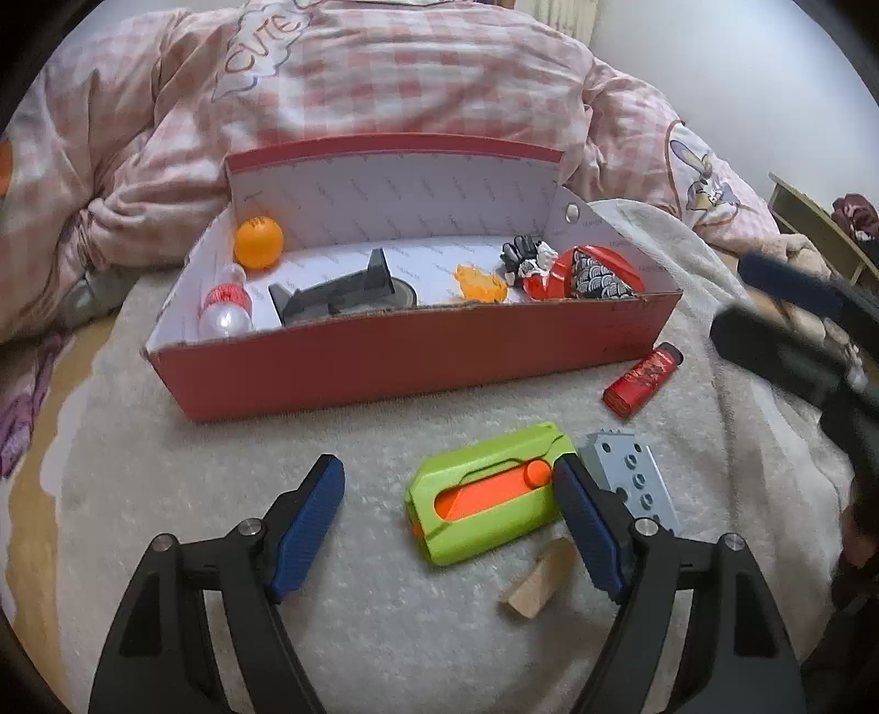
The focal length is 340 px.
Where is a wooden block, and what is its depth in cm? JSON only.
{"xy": [526, 596], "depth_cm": 9.0}
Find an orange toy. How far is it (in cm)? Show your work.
Position in the image: (480, 286)
Edge pixels: (457, 281), (507, 288)
Size in pixels = sqrt((507 - 457)^2 + (288 - 281)^2) = 50 px
True size ≈ 3.1 cm
Distance from the camera = focal length * true size / size in pixels = 340 * 3.1 / 50 = 21.1 cm
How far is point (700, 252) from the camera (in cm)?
30.2
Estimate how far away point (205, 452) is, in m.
0.12
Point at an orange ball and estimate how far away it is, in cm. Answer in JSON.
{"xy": [257, 236], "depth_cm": 19.9}
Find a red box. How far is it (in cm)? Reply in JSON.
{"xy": [395, 191], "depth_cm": 23.5}
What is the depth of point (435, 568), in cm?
10.6
